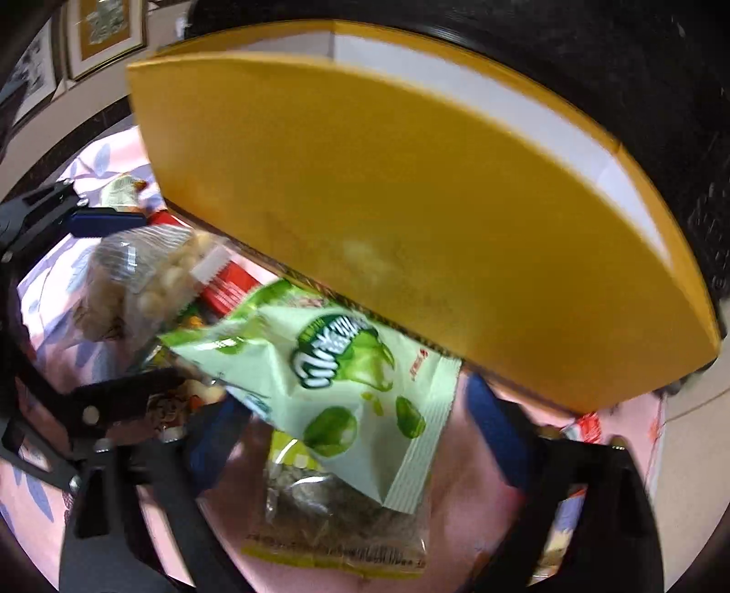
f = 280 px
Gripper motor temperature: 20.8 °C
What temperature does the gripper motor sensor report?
20.8 °C
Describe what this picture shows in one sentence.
A wrist or gripper camera looks down at a light green snack packet with green fruit pictures on it, lying among other packaged snacks on a pink patterned surface beside a yellow-orange open box, with black gripper parts in view.
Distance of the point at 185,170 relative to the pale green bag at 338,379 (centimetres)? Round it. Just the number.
12
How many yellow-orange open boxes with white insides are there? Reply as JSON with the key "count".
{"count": 1}
